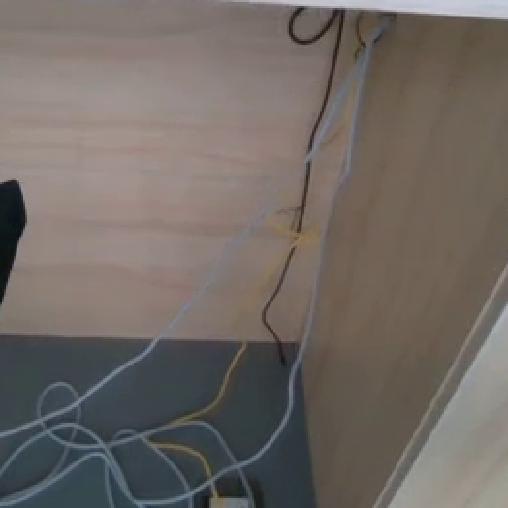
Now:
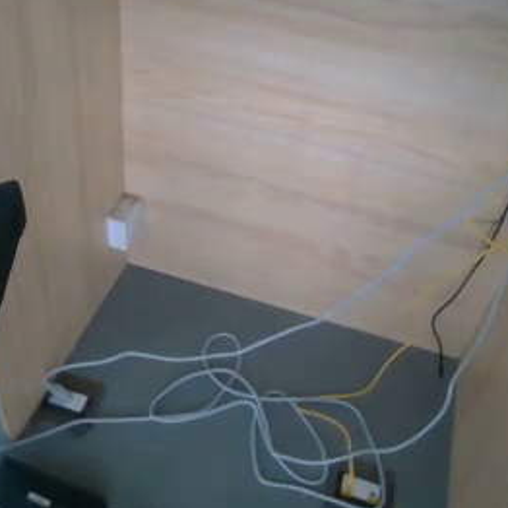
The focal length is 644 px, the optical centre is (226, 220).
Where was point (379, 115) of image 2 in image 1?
[156, 127]
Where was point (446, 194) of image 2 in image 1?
[246, 192]
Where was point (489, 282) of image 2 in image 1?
[306, 266]
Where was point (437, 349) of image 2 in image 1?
[274, 340]
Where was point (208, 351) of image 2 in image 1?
[43, 411]
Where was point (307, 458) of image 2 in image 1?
[170, 496]
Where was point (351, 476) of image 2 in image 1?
[217, 498]
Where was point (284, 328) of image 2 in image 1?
[121, 361]
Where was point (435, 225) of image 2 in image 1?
[243, 224]
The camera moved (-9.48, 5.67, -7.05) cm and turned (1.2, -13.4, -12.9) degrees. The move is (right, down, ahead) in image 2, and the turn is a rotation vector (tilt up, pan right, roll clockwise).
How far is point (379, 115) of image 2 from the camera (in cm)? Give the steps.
In image 1: (156, 127)
Lens distortion: small
Without the rotation = (156, 127) rotated by (-1.2, 13.4, 12.9) degrees = (327, 144)
Disparity in x = 327 − 379 = -52 px
Pixels from centre = 327 − 226 = 101 px
Depth = (focal length × move right − pixels from centre × move ahead) / disparity = (644 × (-9.48) − 101 × (-7.05)) / (-52) = (-6105.12 − (-712.05)) / (-52) = -5393.07 / (-52) = 103.7 cm
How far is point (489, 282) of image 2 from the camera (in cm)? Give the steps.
In image 1: (306, 266)
Lens distortion: small
Without the rotation = (306, 266) rotated by (-1.2, 13.4, 12.9) degrees = (451, 318)
Disparity in x = 451 − 489 = -38 px
Pixels from centre = 451 − 226 = 225 px
Depth = (focal length × move right − pixels from centre × move ahead) / disparity = (644 × (-9.48) − 225 × (-7.05)) / (-38) = (-6105.12 − (-1586.25)) / (-38) = -4518.87 / (-38) = 118.9 cm
